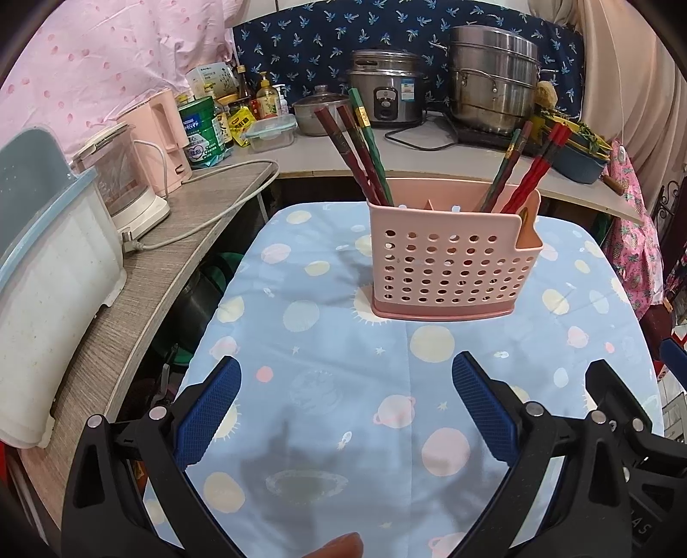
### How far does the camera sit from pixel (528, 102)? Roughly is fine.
474 mm

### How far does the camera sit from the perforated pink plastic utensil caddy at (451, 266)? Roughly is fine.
235 mm

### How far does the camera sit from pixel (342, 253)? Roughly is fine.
390 mm

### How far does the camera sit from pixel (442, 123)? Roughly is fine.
771 mm

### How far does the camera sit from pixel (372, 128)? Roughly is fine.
731 mm

